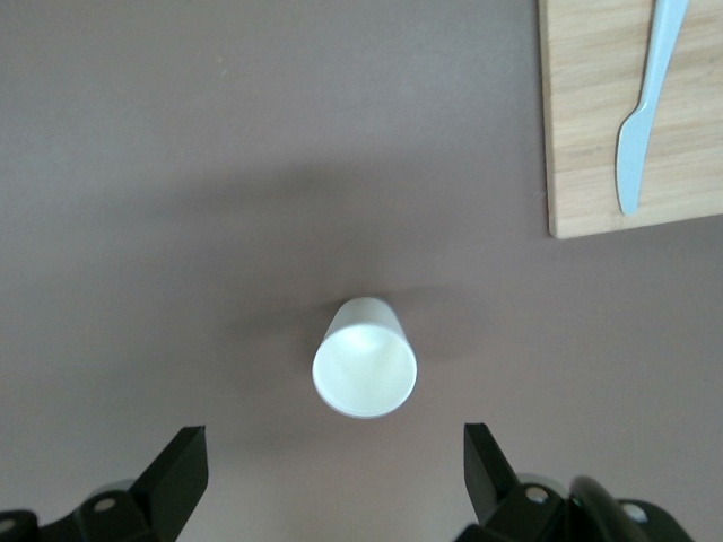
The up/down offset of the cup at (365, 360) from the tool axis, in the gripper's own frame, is 4.1 cm down.
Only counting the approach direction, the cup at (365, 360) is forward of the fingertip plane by 21.2 cm.
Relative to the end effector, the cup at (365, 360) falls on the right.
